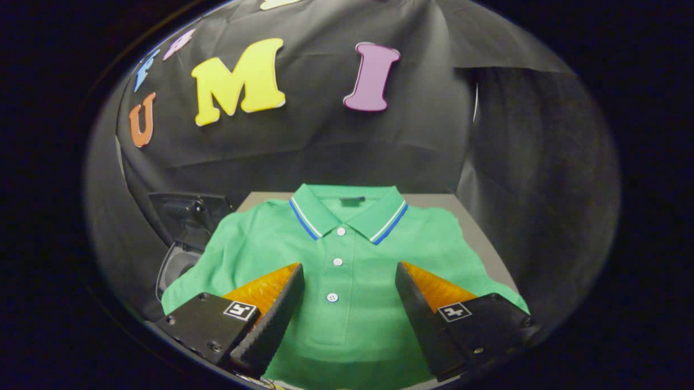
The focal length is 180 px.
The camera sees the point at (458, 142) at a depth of 49.9 centimeters.
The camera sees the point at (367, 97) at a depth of 49.7 centimeters.
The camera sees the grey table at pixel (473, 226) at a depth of 18.5 centimeters.
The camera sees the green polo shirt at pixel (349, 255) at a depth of 15.7 centimeters.
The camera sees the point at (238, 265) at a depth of 14.1 centimeters.
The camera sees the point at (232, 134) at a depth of 50.9 centimeters.
